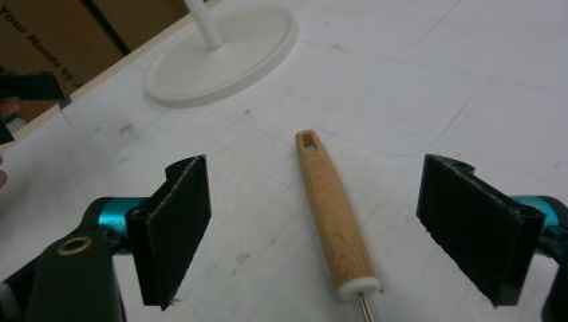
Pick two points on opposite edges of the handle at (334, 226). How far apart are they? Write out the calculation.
Actual size ≈ 2.3 cm
Edge pixels: (317, 233), (356, 219)
Apparent size = √((356 - 317)² + (233 - 219)²) = 41 px
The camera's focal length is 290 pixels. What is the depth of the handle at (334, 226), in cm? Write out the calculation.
Depth = focal length × actual size / apparent size = 290 × 2.3 / 41 = 16.3 cm
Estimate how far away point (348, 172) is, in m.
0.199
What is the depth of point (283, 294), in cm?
16.0
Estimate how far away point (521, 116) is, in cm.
18.6
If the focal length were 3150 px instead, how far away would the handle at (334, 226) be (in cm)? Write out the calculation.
Depth = focal length × actual size / apparent size = 3150 × 2.3 / 41 = 176.7 cm
